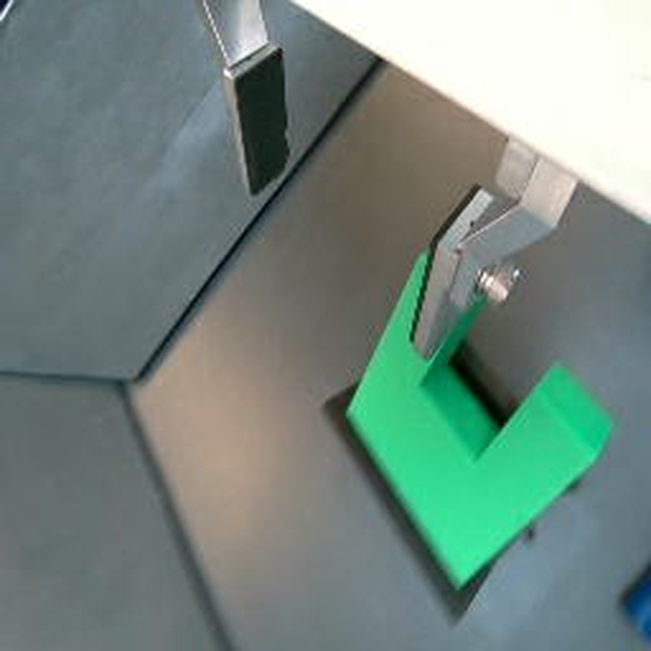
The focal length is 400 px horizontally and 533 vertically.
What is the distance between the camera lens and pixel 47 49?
29.6cm

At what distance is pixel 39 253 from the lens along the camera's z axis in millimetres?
325

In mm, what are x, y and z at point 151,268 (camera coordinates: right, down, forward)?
(-144, -37, 342)

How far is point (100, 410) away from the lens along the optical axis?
352mm

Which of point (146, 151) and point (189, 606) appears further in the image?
point (146, 151)

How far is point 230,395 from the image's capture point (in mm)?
331

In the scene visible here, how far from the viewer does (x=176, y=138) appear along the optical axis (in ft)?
1.06

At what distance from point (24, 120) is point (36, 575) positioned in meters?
0.25

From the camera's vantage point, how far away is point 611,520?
0.23m

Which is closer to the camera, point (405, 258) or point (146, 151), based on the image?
point (405, 258)

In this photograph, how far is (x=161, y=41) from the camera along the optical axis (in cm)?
30.8

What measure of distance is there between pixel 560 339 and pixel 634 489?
74mm

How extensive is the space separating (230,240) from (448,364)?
20.5cm

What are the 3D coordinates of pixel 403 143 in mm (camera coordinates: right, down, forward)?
(68, -110, 320)

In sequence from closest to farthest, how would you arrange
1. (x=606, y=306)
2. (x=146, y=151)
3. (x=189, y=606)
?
(x=606, y=306)
(x=189, y=606)
(x=146, y=151)

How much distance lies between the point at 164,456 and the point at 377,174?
25.5 cm

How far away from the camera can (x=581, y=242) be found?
26.0cm

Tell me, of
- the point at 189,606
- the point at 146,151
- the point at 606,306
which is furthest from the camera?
the point at 146,151

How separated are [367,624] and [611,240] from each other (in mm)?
246

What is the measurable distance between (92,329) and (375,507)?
26.3 centimetres

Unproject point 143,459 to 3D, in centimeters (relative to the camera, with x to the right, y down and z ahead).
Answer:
(-15.1, 8.7, 34.2)

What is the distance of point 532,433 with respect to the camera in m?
0.17

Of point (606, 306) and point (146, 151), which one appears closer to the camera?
point (606, 306)
